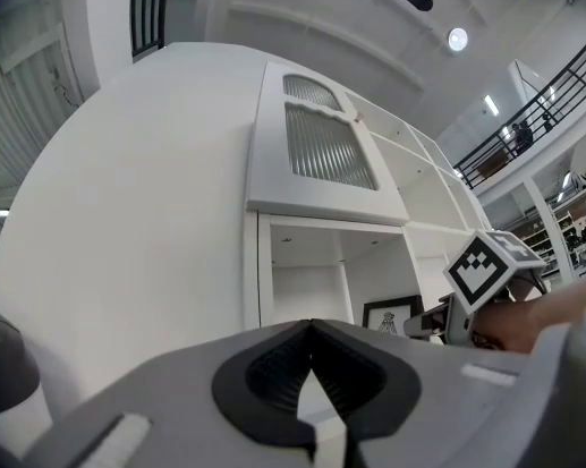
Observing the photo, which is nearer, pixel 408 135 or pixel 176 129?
pixel 176 129

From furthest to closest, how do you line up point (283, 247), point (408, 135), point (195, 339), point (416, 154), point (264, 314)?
point (408, 135) > point (416, 154) > point (195, 339) > point (283, 247) > point (264, 314)

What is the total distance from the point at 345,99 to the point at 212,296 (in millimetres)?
715

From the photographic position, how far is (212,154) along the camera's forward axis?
1.801 feet

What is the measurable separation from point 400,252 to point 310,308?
0.266 m

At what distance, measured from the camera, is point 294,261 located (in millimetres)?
391

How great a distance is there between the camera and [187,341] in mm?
324

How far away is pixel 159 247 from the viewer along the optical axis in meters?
0.390

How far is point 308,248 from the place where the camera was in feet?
1.054

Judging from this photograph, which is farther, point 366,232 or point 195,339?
point 195,339

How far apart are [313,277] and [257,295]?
30.5 cm

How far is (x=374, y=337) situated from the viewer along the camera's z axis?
0.239ft

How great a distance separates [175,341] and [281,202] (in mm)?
396

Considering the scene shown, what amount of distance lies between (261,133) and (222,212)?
274 millimetres

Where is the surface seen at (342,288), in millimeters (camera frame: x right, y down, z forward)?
(144, 160, 470)

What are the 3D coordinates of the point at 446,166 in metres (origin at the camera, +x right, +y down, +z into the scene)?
(0.827, -0.385, 0.688)

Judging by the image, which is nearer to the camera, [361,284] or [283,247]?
[283,247]

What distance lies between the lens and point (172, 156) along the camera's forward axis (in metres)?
0.507

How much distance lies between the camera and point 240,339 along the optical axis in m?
0.079

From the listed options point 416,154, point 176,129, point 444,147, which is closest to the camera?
point 416,154

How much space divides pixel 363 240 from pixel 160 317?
0.480m

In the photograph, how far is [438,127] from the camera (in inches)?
128.90

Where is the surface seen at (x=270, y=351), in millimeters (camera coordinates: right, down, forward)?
(-11, 54, 69)
